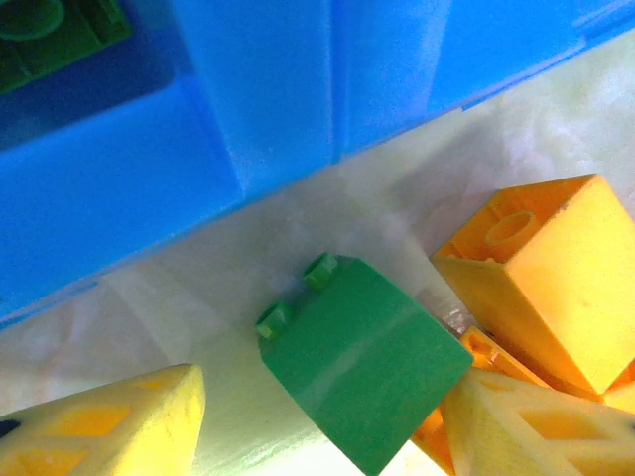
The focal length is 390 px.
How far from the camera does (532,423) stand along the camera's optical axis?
7.0 centimetres

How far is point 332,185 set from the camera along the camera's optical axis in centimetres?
10.4

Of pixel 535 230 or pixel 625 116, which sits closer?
pixel 535 230

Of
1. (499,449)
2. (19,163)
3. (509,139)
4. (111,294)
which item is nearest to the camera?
(19,163)

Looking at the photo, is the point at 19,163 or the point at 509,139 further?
the point at 509,139

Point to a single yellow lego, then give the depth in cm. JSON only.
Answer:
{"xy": [546, 268], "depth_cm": 8.2}

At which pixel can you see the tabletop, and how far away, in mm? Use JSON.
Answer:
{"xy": [198, 288], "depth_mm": 97}

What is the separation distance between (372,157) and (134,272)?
68 millimetres

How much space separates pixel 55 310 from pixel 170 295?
26 millimetres

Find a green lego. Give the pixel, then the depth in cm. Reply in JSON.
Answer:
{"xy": [362, 377], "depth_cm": 7.7}

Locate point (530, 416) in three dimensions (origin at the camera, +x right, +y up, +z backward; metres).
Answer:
(0.038, -0.032, -0.069)

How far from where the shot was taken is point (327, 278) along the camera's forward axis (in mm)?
89

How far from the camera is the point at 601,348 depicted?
0.279ft

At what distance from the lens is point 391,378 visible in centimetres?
7.7

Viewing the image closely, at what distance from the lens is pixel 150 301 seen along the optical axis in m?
0.094

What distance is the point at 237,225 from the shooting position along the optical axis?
0.099 m

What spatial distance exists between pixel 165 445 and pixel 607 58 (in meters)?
0.162

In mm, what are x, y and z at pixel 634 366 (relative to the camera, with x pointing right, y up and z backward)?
(73, -30, -89)

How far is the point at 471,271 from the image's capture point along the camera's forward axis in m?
0.093

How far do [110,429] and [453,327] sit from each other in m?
0.088

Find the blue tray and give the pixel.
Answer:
[248, 129]
